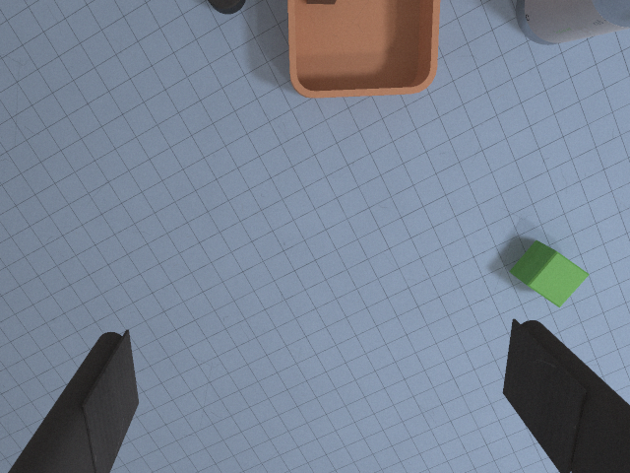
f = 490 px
Measure how far the surface at 232,121 and the cube at 548,273 are from each other. Round it. 30 cm
Of the two, the surface at 323,418 and the surface at 232,121, which one is farther back? The surface at 323,418
depth of the cube at 548,273
Round it. 42 cm
How far from the camera would you say the surface at 278,347 is? Round it. 47 cm
